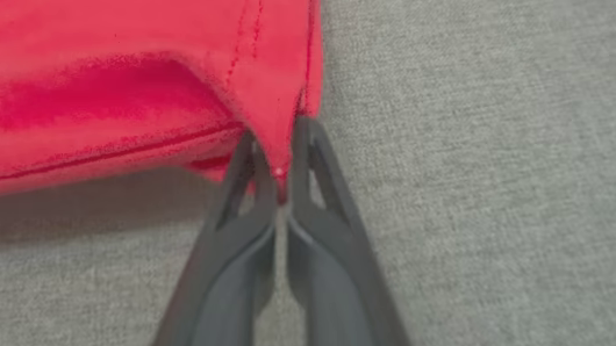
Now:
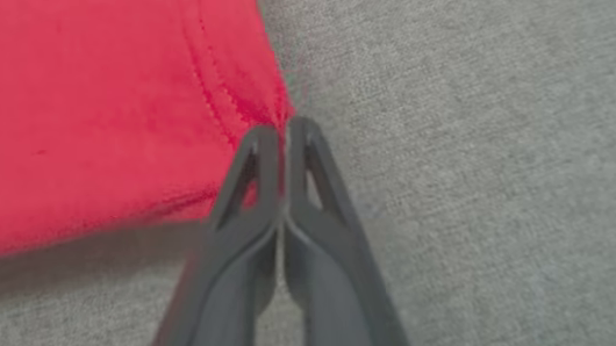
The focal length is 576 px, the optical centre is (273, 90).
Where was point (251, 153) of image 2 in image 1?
on the gripper
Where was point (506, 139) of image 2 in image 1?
out of view
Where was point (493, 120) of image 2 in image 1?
out of view
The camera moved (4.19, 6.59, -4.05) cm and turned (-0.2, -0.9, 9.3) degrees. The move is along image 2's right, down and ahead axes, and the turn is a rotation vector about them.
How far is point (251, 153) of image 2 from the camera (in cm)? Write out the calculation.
Match in image 1: it moves with the camera, so can't triangulate
Depth by eye ≈ 9.8 cm
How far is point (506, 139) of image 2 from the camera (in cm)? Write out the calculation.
Match in image 1: out of view, so can't triangulate
Depth by eye ≈ 12.5 cm
